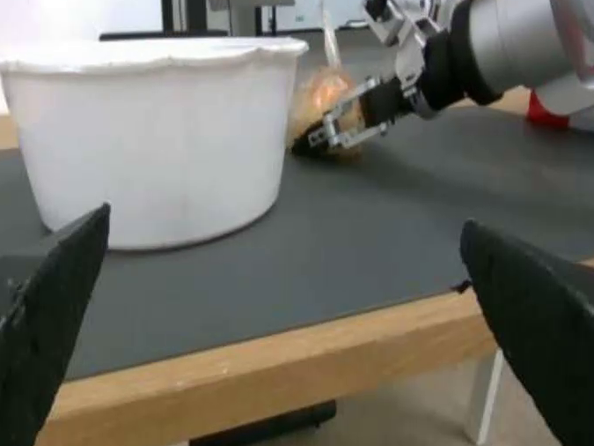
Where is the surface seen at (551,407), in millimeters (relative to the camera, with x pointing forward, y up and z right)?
(96, -30, 54)

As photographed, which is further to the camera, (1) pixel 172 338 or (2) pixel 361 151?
(2) pixel 361 151

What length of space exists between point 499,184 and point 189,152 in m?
0.300

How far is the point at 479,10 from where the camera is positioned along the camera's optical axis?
1.086 feet

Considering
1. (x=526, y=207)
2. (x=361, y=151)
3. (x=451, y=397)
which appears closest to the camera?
(x=526, y=207)

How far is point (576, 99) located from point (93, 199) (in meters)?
0.341

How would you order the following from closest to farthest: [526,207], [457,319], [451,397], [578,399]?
[578,399] → [457,319] → [526,207] → [451,397]

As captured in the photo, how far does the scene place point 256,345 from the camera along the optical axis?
21.5cm

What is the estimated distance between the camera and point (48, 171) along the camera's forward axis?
255 millimetres

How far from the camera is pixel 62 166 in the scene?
0.817 feet

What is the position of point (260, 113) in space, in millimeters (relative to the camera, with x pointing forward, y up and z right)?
(283, 55, -25)

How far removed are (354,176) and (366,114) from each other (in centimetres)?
4.6

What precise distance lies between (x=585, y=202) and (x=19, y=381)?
17.03 inches

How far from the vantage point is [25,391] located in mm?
81

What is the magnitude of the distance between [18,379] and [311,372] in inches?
6.22

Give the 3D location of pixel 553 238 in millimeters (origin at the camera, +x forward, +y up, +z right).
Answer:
(325, -8, 184)

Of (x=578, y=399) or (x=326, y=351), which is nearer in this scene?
(x=578, y=399)

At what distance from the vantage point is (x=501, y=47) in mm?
323

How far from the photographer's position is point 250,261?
27.7 cm

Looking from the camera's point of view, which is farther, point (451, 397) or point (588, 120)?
point (451, 397)

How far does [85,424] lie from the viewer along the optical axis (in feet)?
0.596

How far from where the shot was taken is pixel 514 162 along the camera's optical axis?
1.567 ft

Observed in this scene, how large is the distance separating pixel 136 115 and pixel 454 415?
1.317 meters
